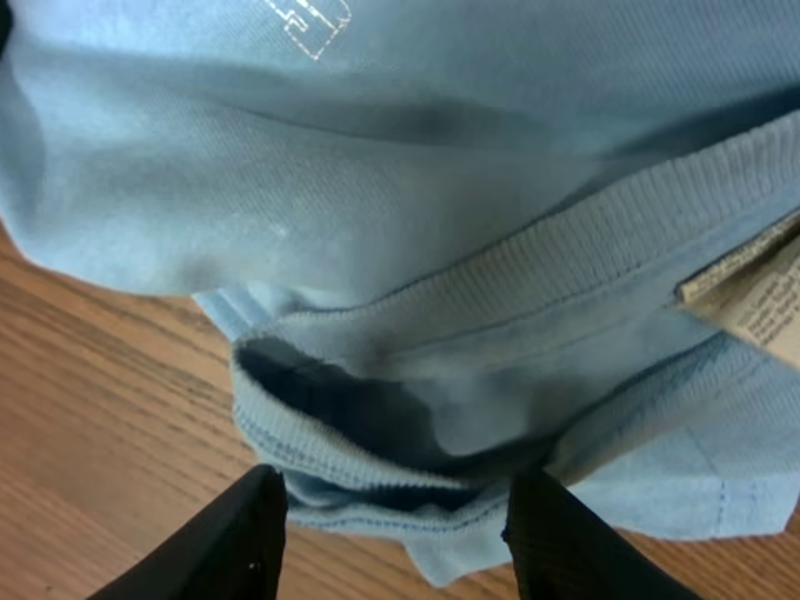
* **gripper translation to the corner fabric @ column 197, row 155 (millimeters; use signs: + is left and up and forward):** [38, 53, 34]
